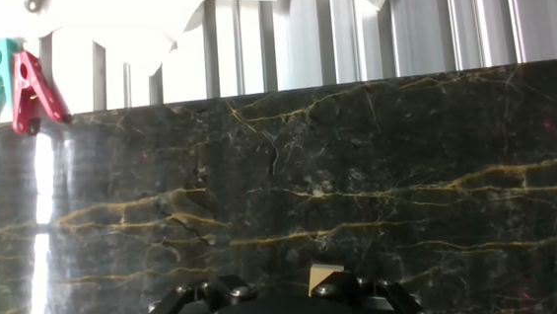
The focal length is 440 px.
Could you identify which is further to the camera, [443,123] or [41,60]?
[41,60]

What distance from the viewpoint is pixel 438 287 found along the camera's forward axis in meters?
0.27

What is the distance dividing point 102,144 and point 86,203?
41 mm

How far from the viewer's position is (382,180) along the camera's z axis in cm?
28.0

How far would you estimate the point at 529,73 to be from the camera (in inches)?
10.90

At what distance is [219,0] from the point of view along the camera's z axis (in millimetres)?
310

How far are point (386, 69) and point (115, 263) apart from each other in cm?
21.7

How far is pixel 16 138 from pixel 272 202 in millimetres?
183

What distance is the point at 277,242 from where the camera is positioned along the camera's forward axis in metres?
0.28

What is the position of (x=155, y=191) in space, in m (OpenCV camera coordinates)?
(-0.081, 0.022, 0.296)

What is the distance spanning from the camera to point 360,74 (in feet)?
0.96

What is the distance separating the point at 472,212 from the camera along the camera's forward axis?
0.887 ft

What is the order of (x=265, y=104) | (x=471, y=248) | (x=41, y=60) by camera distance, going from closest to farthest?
(x=471, y=248) → (x=265, y=104) → (x=41, y=60)

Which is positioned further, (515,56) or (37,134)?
(37,134)

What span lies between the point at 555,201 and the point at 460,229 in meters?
0.06

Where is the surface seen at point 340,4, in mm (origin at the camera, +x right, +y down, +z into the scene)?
(42, -103, 300)

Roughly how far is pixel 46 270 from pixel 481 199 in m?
0.28

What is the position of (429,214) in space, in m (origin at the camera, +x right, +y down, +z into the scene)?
(0.093, 0.036, 0.273)

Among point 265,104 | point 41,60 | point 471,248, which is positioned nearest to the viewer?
point 471,248

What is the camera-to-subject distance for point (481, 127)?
0.28m

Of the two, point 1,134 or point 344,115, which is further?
point 1,134

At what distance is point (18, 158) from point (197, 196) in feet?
0.42

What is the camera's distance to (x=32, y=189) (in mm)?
307
